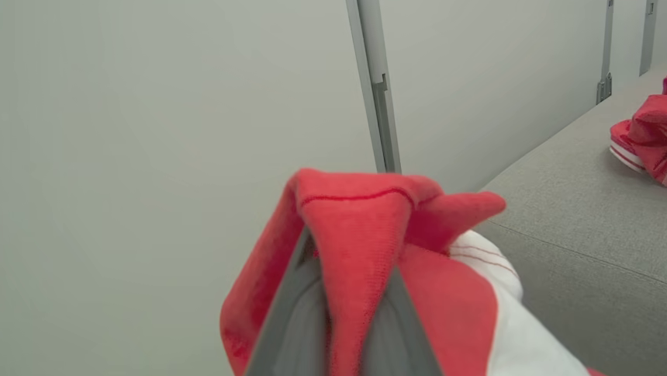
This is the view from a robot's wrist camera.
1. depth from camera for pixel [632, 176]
approx. 18.8 inches
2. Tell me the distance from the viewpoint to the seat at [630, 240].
approx. 15.9 inches
